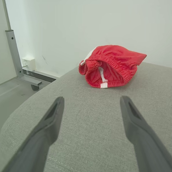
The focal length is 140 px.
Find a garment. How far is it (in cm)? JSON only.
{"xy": [111, 66], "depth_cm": 31.8}
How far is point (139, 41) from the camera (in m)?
0.658
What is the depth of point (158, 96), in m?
0.320
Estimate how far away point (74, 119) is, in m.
0.278
